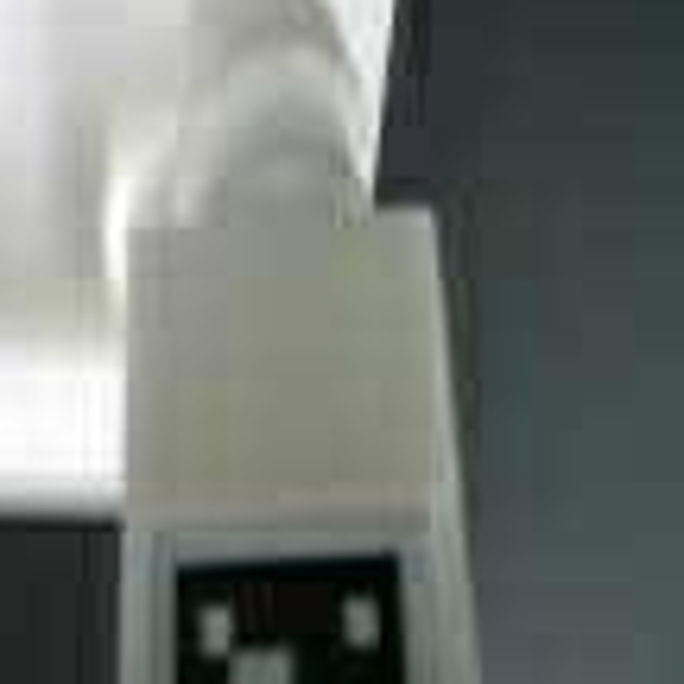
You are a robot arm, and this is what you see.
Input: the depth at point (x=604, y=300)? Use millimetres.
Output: 303 mm
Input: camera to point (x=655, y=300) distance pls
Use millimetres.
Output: 306 mm
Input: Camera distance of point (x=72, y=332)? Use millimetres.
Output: 242 mm
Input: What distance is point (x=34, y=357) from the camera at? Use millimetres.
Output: 239 mm
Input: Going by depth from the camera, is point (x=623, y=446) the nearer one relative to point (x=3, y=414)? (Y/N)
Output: N
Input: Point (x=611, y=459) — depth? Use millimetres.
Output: 323 mm
